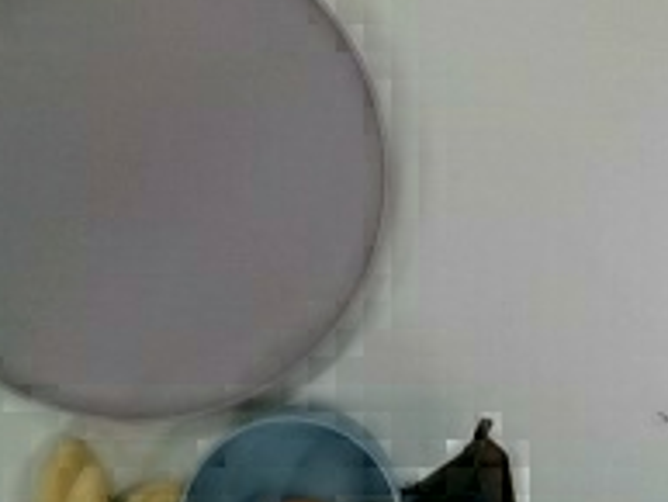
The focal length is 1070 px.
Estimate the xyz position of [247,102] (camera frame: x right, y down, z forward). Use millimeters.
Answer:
(-43, -75, 549)

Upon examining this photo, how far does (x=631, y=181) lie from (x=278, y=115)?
0.183 m

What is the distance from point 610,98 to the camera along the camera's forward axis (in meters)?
0.541

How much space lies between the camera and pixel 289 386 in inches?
21.60

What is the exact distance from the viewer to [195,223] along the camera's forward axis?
0.549m

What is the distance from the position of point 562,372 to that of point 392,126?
154 millimetres

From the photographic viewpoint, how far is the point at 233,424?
1.806ft

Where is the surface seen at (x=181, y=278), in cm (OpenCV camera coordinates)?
(-7.6, 1.4, 54.9)

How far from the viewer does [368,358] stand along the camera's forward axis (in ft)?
1.790

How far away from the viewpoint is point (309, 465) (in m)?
0.536

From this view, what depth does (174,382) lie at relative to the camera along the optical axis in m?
0.546

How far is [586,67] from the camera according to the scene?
543 millimetres

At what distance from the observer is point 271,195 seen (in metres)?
0.544

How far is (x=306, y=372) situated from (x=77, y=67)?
19.1 centimetres

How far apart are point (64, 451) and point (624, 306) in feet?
0.958

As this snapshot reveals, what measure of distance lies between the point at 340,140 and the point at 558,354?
155mm

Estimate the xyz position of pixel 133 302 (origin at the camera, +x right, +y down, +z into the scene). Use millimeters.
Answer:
(-100, 26, 551)

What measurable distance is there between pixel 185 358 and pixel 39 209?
0.342 feet
